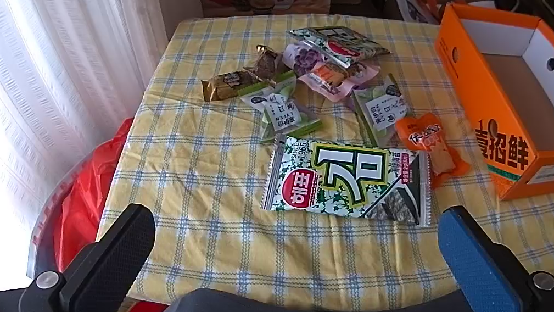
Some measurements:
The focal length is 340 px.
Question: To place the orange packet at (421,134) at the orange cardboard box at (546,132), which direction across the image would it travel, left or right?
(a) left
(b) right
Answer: (b) right

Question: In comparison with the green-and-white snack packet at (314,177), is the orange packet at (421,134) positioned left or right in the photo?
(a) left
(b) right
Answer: (b) right

